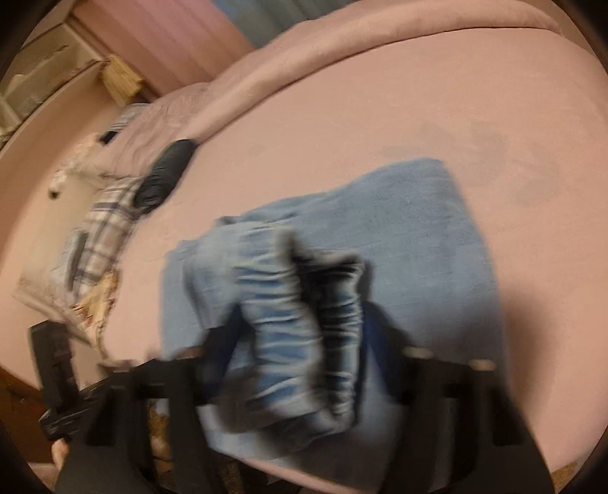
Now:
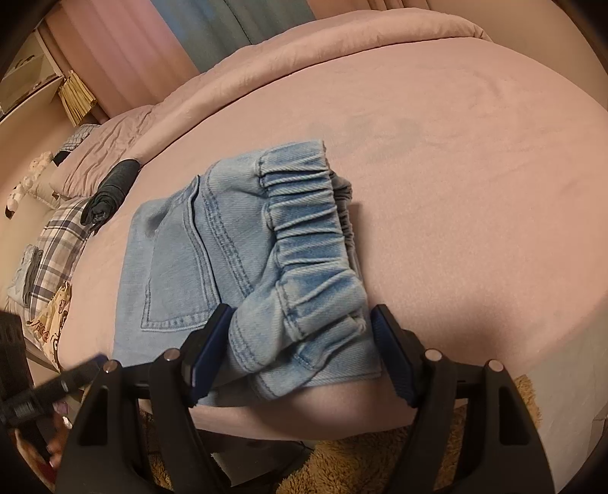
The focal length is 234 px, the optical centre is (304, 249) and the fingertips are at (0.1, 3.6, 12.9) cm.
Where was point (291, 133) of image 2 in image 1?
[392, 130]
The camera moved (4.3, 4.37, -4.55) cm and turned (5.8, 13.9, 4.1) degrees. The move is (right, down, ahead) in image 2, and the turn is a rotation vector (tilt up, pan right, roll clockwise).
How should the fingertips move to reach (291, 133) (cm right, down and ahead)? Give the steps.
Match in image 1: (392, 130)
Lens distortion: too large to triangulate
Depth ≈ 26.4 cm
Right of the camera ≈ -1.6 cm
Down from the camera ≈ -14.3 cm
Offset = (right, down, depth) - fingertips = (-1.6, -14.3, 26.4) - (0.1, 3.6, 12.9) = (-1.7, -17.9, 13.5) cm
Would the fingertips close on that exact spot? no
